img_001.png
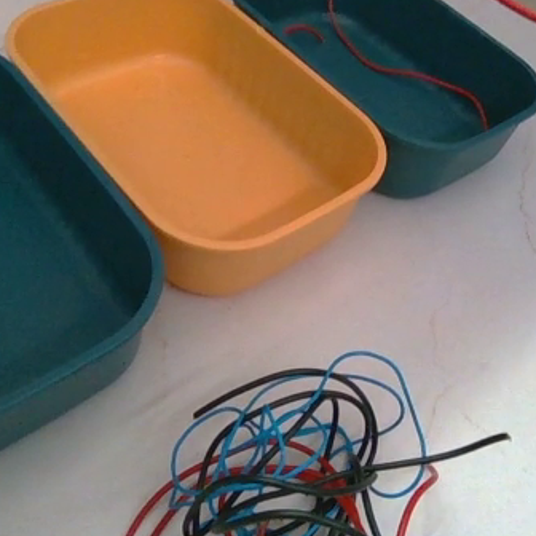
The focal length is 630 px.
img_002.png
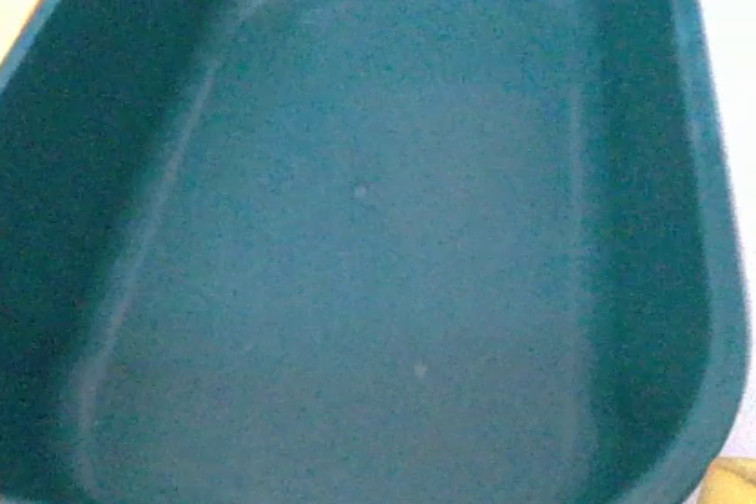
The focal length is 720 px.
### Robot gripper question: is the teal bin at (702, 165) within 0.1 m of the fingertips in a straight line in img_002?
Yes.

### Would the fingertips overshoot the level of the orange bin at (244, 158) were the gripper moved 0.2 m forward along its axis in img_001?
No.

